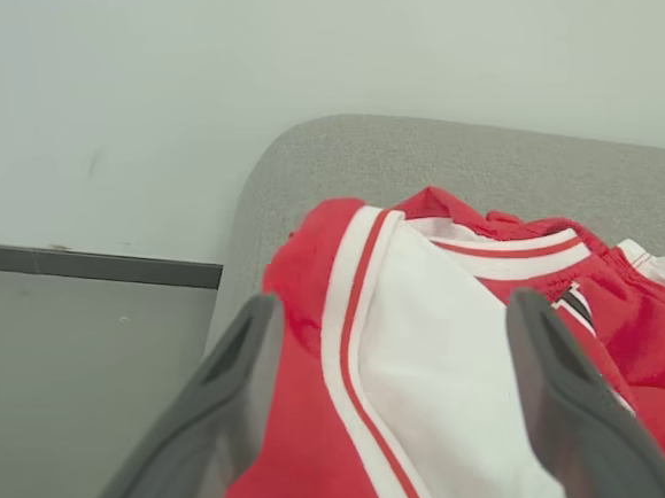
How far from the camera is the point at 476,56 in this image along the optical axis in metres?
0.512

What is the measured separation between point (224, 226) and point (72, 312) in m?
0.216

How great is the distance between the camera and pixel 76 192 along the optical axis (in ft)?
2.133

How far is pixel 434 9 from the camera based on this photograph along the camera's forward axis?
48.7 cm

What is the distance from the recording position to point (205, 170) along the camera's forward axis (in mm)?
622

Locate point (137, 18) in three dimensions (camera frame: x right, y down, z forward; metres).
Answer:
(-0.167, -0.198, 0.514)

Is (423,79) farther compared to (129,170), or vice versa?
(129,170)

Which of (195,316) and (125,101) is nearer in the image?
(125,101)

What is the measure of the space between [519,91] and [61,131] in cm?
45.5

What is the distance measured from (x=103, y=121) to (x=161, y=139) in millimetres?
57

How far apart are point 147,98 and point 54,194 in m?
0.180

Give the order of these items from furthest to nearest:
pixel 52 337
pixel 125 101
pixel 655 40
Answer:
pixel 52 337 → pixel 125 101 → pixel 655 40

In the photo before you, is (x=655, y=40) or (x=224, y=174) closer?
(x=655, y=40)

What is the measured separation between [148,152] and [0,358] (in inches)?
11.37

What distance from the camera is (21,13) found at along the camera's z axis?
518mm

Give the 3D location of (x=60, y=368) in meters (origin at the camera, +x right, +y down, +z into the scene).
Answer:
(-0.302, 0.135, 0.641)

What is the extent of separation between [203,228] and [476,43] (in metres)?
0.362

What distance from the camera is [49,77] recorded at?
1.831ft

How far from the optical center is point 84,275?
0.734 metres

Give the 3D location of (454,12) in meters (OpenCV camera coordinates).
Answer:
(0.104, -0.199, 0.487)

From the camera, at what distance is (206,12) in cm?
50.6

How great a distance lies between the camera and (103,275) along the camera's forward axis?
0.737 meters

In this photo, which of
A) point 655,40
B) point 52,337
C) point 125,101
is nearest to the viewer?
point 655,40
